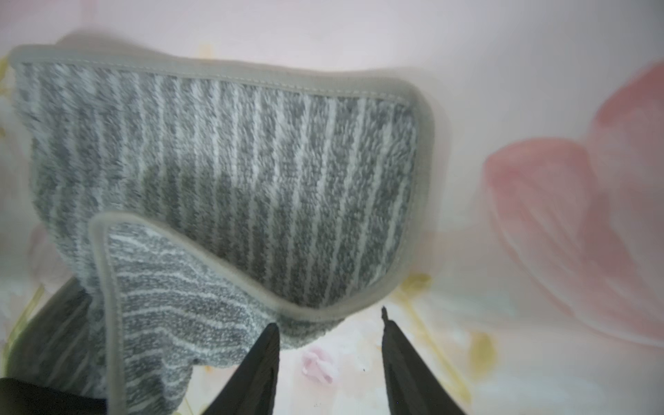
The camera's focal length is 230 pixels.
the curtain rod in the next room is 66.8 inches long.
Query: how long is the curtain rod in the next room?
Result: it's 66.8 inches long.
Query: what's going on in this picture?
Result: a grey striped cloth with a plain grey border lies partly folded on a white surface with a pink floral print, with dark gripper tips at the bottom edge.
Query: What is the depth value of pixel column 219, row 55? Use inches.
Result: 5
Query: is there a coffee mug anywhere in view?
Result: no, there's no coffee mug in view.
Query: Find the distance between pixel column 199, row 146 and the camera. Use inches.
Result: 5
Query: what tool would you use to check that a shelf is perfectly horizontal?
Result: a spirit level
